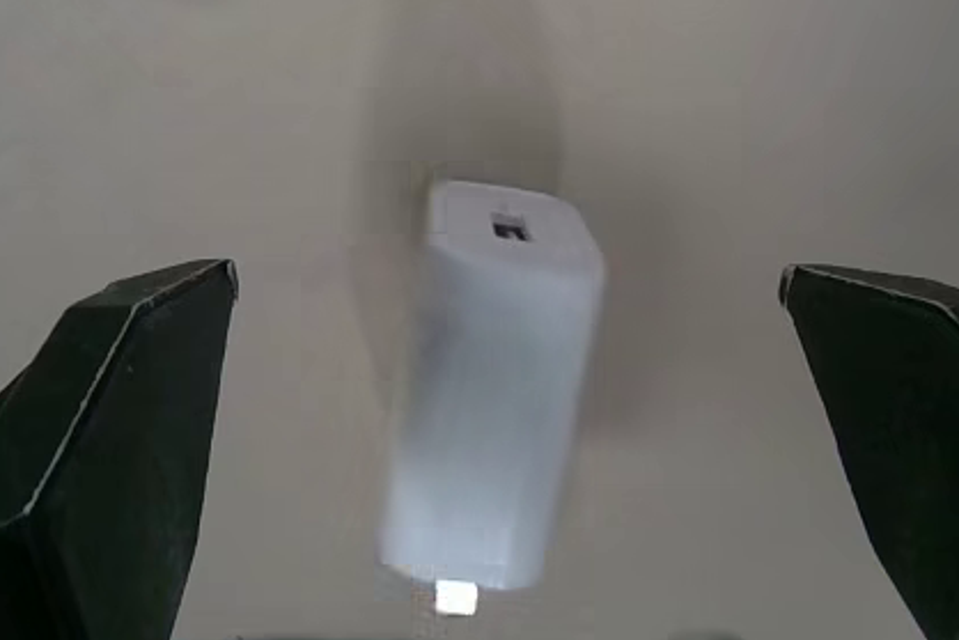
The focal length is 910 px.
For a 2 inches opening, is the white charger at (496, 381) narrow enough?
yes
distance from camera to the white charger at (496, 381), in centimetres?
11.7 centimetres
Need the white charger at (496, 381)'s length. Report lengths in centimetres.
5.5 centimetres
